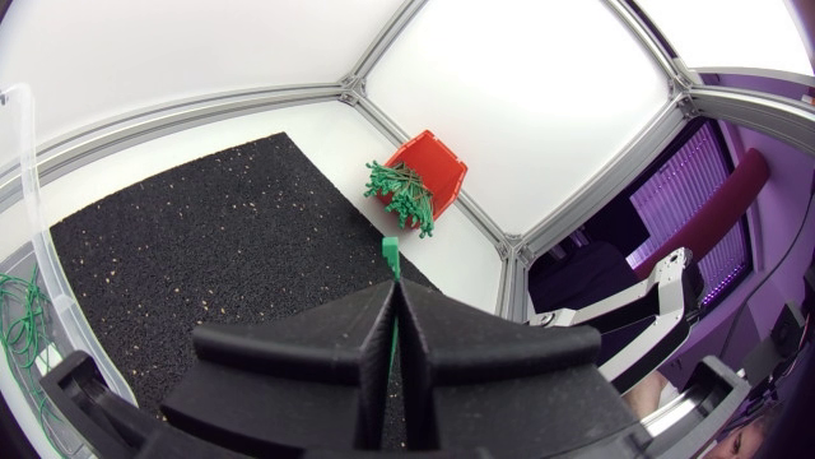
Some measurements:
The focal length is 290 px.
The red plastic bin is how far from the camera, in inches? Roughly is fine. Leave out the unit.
28
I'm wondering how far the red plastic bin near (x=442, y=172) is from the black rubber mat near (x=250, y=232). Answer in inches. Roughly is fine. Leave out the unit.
19
